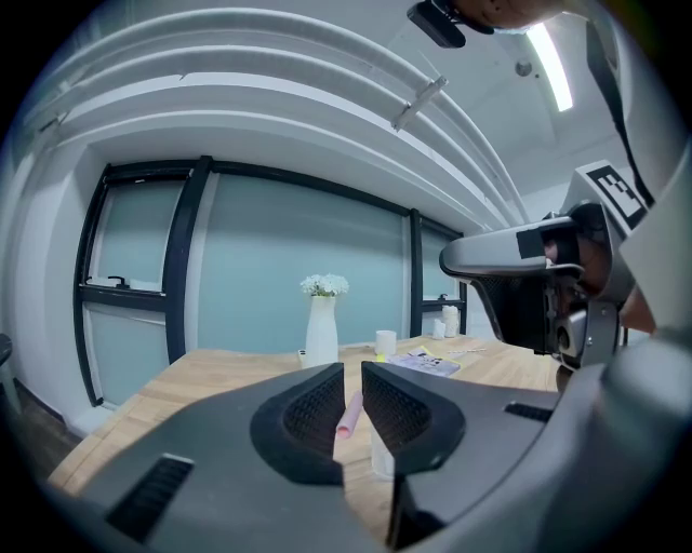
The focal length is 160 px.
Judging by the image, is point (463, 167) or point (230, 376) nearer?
point (230, 376)

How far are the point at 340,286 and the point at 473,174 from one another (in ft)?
4.897

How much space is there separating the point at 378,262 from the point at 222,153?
1.303 metres

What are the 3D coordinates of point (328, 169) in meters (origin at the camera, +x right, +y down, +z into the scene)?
(-0.126, -0.703, 0.928)

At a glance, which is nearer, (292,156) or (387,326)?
(292,156)

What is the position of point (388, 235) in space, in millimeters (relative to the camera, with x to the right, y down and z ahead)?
(342, -355, 1318)

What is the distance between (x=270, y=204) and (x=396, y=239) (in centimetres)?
100.9

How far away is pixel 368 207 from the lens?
125.4 centimetres

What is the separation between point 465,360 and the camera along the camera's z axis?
50.1 centimetres

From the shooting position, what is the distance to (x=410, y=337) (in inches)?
51.18

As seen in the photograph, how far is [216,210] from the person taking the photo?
782 millimetres

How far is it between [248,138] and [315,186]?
1.706ft

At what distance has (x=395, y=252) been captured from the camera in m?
1.334

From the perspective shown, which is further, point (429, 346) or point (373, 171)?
point (373, 171)

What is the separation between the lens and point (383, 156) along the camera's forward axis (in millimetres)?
946

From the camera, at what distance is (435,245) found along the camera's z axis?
1.580m

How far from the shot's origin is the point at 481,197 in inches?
52.61
